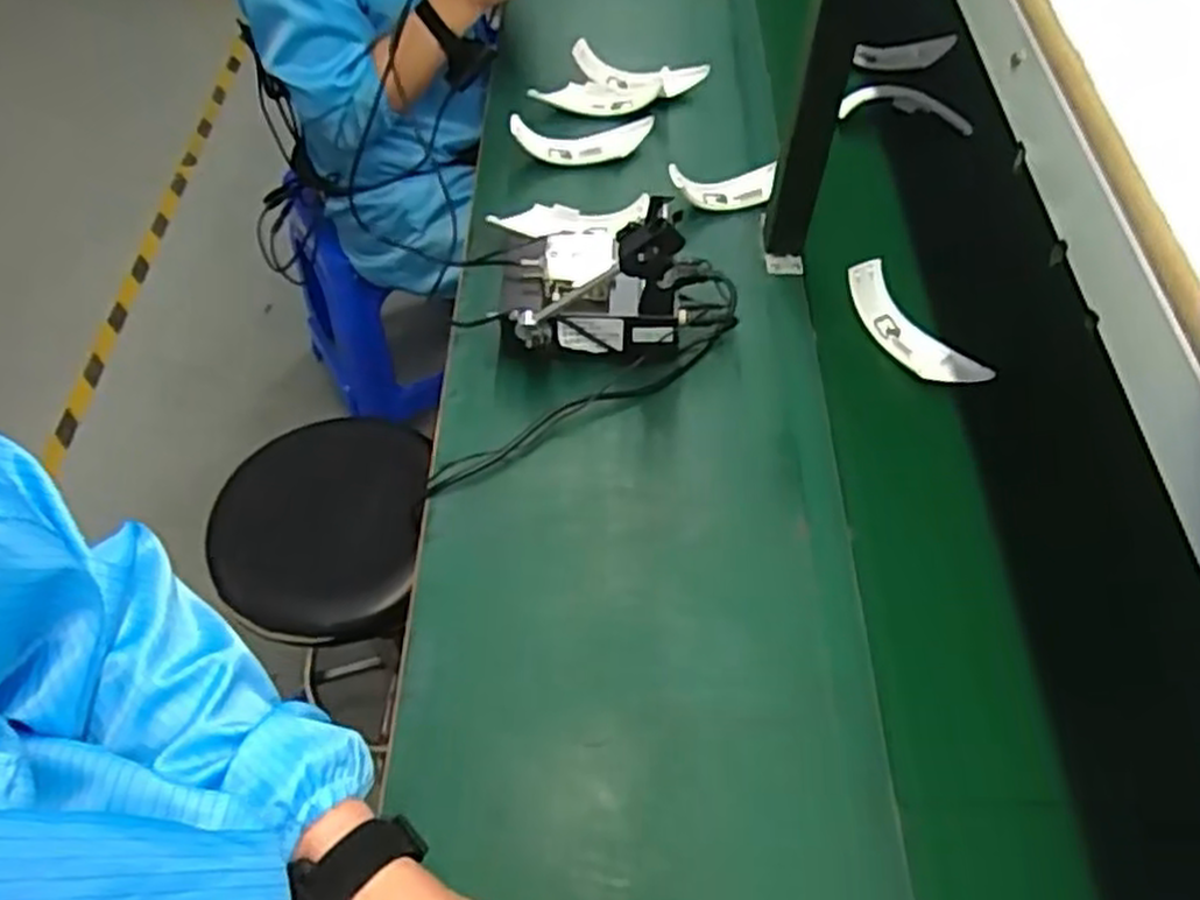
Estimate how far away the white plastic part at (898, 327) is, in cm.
91.2
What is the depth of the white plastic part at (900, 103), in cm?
115.0
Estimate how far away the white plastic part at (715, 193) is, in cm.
103.5
